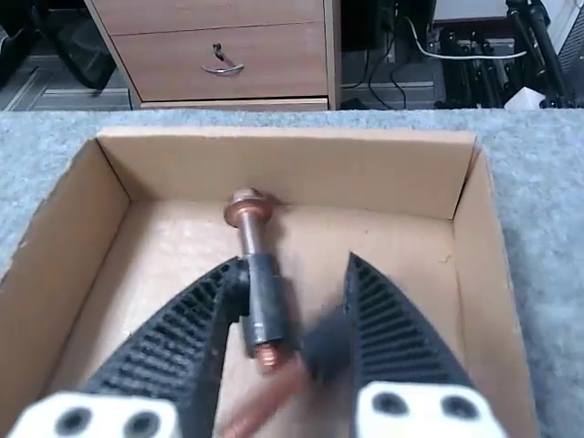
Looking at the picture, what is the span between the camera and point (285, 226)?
17.2 centimetres

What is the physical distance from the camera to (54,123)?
0.237 metres

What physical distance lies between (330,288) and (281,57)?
2.540 ft

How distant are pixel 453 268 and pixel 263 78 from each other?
80.9cm

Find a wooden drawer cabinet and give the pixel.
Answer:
[220, 59]

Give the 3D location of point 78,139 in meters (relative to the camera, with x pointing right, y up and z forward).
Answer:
(-0.114, 0.040, 0.226)

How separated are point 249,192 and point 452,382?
0.110 metres

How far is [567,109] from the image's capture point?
19.2cm

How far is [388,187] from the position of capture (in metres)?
0.158

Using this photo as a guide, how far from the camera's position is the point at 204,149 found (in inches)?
6.42

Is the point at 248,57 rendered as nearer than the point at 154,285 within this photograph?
No

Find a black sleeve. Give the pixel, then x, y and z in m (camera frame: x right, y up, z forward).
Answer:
[260, 275], at (-0.010, -0.022, 0.150)

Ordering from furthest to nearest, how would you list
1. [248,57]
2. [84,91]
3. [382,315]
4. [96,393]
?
[84,91] → [248,57] → [382,315] → [96,393]

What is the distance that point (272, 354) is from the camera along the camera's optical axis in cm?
13.8

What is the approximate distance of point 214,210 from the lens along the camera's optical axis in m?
0.183

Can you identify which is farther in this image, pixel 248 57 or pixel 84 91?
pixel 84 91

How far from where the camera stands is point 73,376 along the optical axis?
0.488 feet

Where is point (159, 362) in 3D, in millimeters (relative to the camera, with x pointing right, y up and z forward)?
(-27, -32, 88)

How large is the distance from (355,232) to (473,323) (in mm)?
54
